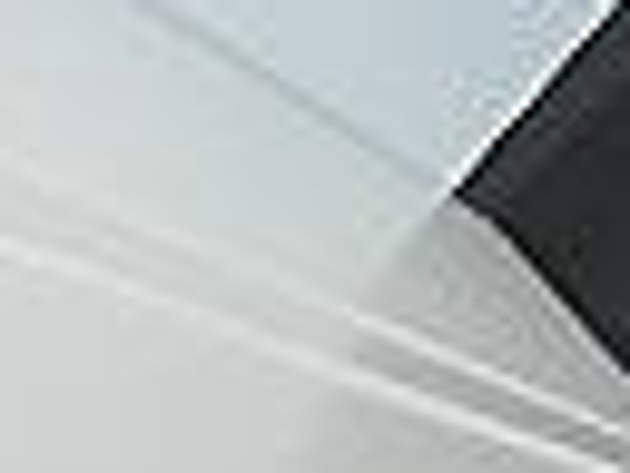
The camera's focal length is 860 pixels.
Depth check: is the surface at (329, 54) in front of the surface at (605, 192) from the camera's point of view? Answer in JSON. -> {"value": true}
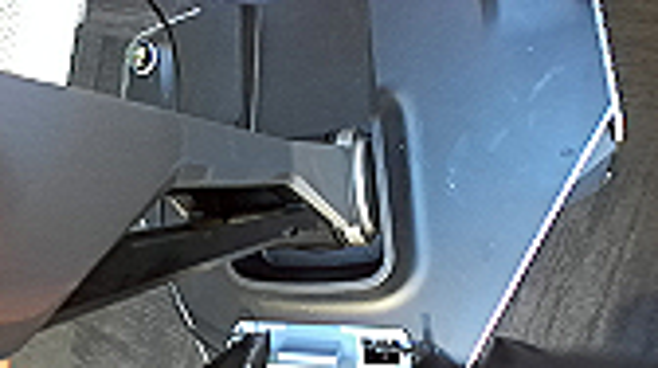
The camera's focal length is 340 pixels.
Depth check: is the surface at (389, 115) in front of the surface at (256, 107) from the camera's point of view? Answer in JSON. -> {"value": true}
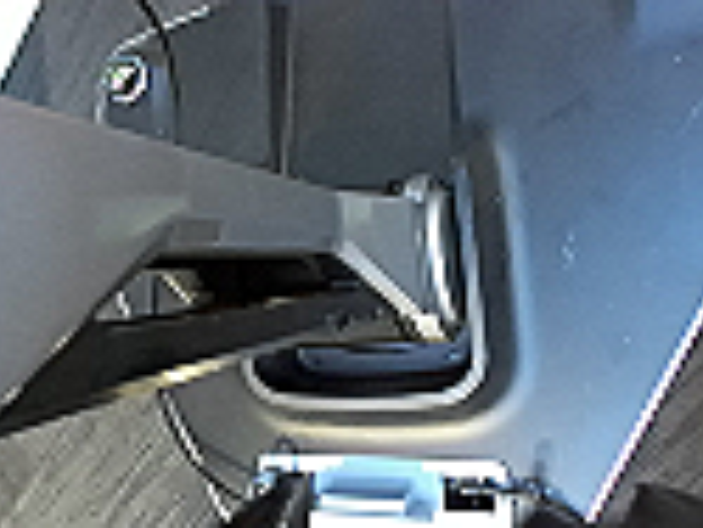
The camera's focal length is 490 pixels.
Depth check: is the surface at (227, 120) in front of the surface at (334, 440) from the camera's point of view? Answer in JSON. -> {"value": false}
